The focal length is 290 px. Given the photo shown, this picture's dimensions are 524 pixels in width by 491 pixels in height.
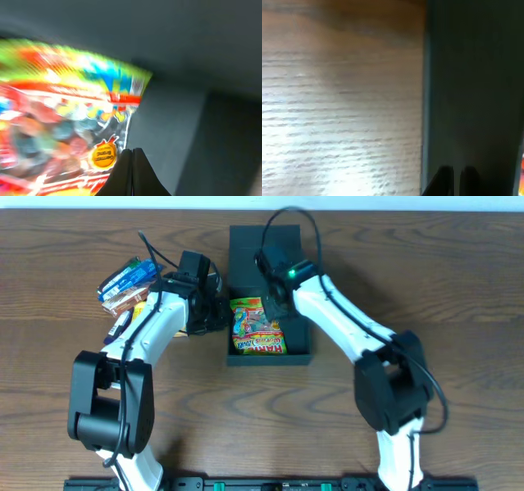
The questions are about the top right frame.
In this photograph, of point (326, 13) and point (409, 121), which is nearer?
point (326, 13)

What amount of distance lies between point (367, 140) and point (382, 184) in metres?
0.03

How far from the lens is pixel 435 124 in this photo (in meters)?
0.14

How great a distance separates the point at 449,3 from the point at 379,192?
0.11 metres

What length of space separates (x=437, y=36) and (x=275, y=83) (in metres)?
0.07

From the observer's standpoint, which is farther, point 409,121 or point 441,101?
point 409,121

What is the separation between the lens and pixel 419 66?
14.3 cm

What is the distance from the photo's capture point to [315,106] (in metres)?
0.14

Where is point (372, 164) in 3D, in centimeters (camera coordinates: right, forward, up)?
(-1.0, 15.7, -3.4)

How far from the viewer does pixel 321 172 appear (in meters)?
0.15

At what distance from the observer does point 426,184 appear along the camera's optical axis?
161 millimetres

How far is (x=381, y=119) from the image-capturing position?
0.15 metres

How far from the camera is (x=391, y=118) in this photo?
14.9 centimetres

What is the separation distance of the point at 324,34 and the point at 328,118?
0.04 meters

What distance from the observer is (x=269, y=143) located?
0.473 ft

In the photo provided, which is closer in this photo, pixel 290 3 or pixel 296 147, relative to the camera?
pixel 290 3

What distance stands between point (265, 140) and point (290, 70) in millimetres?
34

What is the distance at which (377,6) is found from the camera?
0.13m

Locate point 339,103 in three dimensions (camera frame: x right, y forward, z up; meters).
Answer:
(-0.024, 0.143, -0.002)

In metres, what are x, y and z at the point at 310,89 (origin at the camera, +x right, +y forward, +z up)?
(-0.036, 0.139, 0.004)
